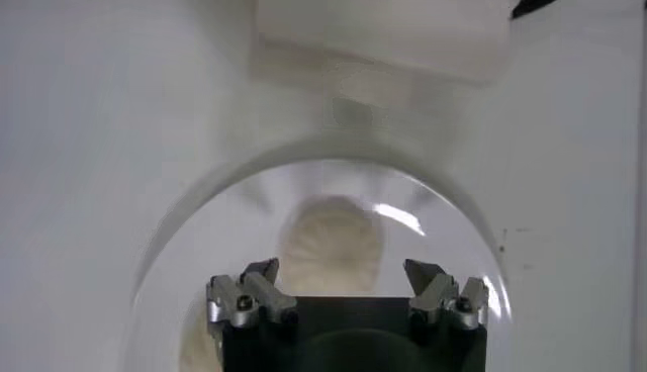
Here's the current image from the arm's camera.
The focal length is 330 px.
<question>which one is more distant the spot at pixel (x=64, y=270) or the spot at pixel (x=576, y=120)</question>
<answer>The spot at pixel (x=576, y=120) is more distant.</answer>
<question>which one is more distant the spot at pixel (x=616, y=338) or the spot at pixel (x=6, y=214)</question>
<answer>The spot at pixel (x=616, y=338) is more distant.</answer>
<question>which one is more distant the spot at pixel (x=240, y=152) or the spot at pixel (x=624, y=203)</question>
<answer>The spot at pixel (x=624, y=203) is more distant.</answer>
